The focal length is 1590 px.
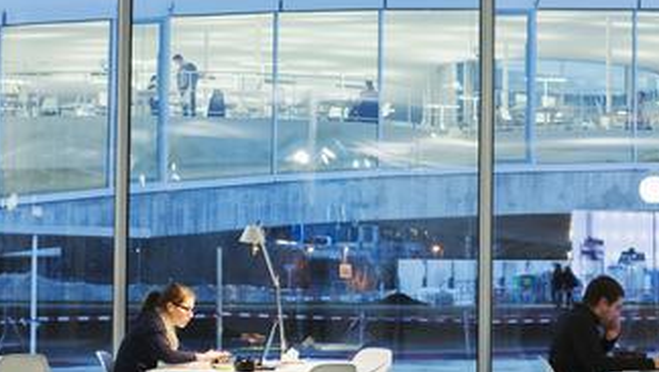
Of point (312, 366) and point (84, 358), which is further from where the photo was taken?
point (84, 358)

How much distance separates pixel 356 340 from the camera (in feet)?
29.5

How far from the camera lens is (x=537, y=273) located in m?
8.94

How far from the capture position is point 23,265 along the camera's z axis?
917 centimetres

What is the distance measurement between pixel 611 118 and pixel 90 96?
2.99 metres

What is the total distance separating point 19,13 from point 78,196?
1123 millimetres

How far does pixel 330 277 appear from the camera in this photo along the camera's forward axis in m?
9.02

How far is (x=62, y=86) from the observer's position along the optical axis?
30.3 feet

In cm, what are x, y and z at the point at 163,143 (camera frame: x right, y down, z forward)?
(-94, -24, 916)

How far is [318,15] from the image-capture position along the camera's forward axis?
9.18 meters

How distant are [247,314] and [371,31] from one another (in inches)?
69.6

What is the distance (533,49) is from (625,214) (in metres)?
1.08

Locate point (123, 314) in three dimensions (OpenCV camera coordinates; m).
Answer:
(-1.16, 0.72, 9.03)

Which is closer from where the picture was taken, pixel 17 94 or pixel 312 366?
pixel 312 366

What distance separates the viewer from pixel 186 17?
9.21 meters

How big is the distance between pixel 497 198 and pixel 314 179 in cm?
105

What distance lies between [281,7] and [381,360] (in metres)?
2.17

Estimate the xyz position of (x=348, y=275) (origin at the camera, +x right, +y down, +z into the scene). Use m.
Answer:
(0.11, 0.51, 9.01)

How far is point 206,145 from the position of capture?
9173 millimetres

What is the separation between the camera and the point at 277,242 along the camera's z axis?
9.08 m
